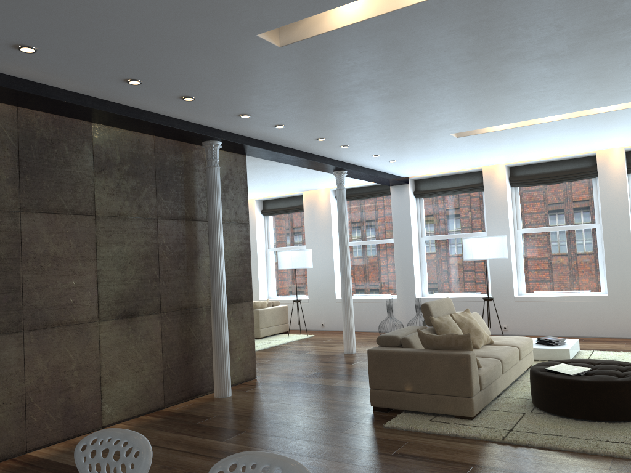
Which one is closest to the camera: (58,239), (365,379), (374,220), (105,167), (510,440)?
(510,440)

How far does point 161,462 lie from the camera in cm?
413

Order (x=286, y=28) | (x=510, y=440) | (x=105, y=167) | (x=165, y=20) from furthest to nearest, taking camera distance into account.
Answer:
(x=105, y=167)
(x=510, y=440)
(x=286, y=28)
(x=165, y=20)

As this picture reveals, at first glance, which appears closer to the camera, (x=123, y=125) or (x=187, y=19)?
(x=187, y=19)

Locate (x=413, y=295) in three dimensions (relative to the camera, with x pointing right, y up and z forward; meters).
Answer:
(1.89, -1.14, 10.56)

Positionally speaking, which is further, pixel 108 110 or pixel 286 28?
pixel 108 110

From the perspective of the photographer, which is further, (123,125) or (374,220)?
(374,220)

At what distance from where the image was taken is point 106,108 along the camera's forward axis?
4.89 meters

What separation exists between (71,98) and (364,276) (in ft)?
25.7

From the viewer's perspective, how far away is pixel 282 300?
40.1ft

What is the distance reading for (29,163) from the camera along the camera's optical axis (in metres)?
4.70

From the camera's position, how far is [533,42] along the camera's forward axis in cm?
408

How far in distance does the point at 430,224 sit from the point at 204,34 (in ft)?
25.7

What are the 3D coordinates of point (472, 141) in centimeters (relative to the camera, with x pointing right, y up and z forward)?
(216, 131, 749)

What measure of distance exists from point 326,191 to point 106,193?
6740mm

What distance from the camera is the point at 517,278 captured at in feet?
32.2

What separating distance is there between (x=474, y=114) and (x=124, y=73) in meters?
3.71

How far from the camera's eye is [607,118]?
6.59 m

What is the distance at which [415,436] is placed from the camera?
440 centimetres

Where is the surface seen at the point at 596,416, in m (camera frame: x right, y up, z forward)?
(2.29, -1.47, 4.46)

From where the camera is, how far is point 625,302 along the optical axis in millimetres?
8632

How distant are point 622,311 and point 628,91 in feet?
14.6

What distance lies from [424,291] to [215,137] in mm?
6131
